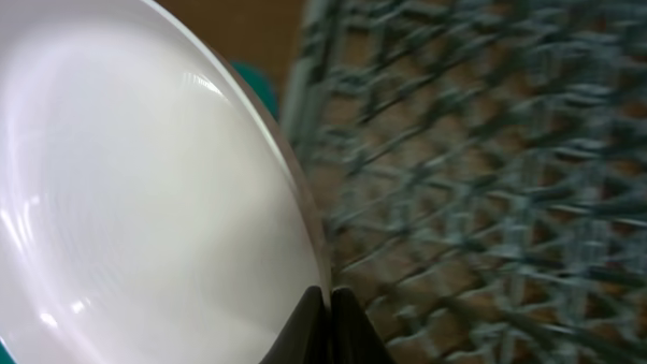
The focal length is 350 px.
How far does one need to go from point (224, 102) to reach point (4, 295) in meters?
0.13

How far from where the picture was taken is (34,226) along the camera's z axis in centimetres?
14.4

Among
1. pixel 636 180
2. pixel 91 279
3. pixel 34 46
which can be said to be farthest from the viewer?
pixel 636 180

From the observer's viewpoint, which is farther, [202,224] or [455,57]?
[455,57]

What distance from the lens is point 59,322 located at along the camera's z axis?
15.0 cm

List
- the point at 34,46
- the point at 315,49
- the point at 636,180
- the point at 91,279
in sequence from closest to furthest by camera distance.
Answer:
the point at 34,46, the point at 91,279, the point at 315,49, the point at 636,180

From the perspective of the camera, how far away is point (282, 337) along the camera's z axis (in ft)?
0.22

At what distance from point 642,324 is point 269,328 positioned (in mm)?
339

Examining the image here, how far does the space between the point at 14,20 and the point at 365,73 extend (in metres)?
0.28

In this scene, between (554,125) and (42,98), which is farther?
(554,125)

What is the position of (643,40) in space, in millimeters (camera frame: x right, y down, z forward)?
(299, -133, 319)

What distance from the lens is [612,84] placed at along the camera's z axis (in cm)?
31.8

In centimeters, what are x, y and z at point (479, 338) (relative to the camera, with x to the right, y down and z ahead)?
(13.7, 13.8, 30.3)

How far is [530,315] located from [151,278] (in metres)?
0.31

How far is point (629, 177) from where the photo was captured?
1.008 feet

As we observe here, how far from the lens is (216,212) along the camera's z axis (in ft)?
0.42

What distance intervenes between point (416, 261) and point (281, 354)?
0.909 ft

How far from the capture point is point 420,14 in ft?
1.14

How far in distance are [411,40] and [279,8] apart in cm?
14.3

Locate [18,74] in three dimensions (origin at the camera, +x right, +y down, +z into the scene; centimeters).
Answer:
(-10.8, -3.8, 12.3)

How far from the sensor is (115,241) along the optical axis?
13.9cm

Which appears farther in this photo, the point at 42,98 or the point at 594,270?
the point at 594,270

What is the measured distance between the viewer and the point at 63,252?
0.14 meters
